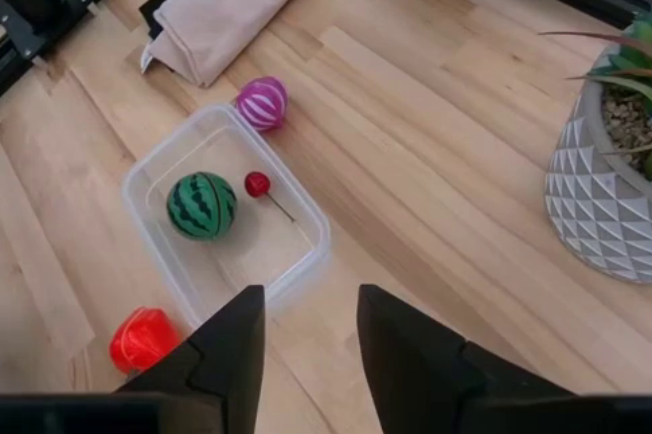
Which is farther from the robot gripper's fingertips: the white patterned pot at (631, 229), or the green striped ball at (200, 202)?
the green striped ball
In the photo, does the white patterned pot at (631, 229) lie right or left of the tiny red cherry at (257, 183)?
right
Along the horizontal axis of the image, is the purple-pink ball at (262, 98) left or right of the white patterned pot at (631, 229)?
left
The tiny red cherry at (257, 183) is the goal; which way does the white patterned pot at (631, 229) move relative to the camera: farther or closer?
farther
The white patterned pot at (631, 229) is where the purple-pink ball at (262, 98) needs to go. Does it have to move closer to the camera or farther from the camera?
closer
